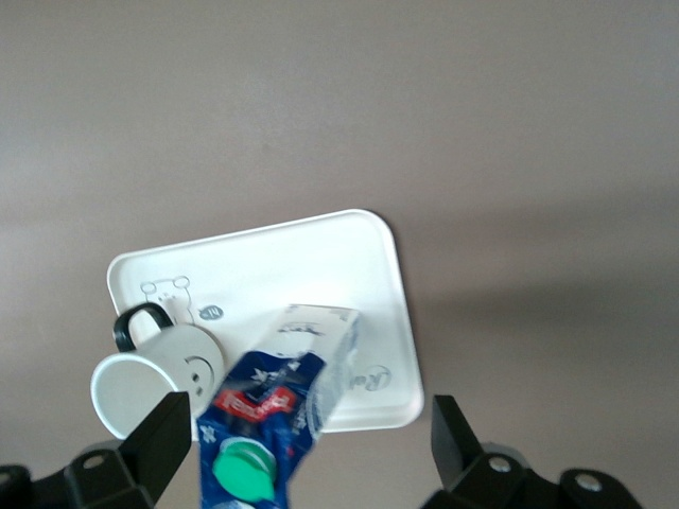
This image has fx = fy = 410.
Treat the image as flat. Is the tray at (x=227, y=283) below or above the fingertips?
above

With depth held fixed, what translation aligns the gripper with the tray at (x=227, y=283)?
left: 103 mm, then up: 3 mm

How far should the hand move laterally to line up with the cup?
left: 135 mm

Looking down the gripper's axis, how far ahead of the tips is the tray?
254 mm

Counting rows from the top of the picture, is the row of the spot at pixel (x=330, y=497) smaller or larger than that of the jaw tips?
larger

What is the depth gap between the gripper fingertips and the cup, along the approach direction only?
207 mm

